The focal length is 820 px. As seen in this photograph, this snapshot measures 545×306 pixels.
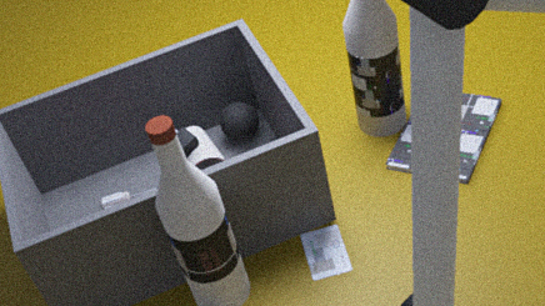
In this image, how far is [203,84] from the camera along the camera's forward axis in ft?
4.251

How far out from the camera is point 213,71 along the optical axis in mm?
1288

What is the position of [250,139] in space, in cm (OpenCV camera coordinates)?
(-3.5, -2.2, 131.4)

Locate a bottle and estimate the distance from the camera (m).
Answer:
[196, 225], 0.958 m

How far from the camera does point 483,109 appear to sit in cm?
125.0

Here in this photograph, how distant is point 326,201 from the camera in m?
1.128

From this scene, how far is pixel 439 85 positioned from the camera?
2.091 feet

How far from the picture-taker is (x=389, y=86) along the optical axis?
47.31 inches

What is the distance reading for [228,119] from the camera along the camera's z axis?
4.185ft

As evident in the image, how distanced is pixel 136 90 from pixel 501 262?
1.947 feet

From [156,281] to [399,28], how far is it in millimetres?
653

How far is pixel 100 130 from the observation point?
1.279 metres

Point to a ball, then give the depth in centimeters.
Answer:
(239, 121), 127.1 centimeters

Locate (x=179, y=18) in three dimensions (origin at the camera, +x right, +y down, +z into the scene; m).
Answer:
(-0.182, -0.263, 1.621)

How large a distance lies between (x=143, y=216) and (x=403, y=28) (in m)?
0.656

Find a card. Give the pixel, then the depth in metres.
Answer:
(325, 252), 1.115 metres

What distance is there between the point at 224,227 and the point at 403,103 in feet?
1.298
